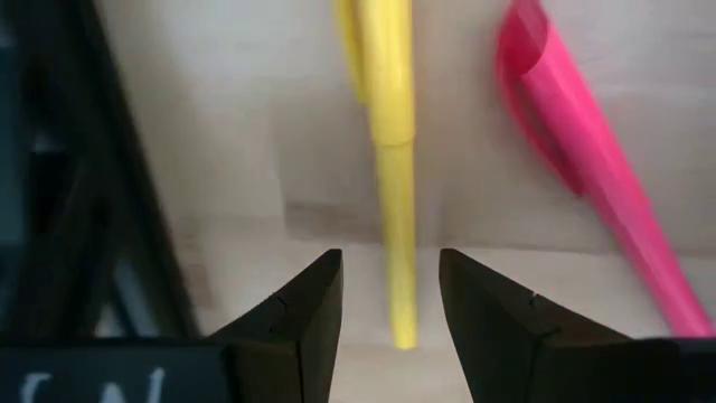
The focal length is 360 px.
Operator: Determine the displacement, expressed in the gripper frame, that brings the fingertips to the pink marker near x=593, y=190. A rough figure will do.
Robot: Travel 2 inches to the right, 1 inch up and 0 inches back.
Operator: Looking through the wrist camera, do I go up or down to face the yellow marker near x=392, y=168 head-on?
Robot: Up from the camera's view.
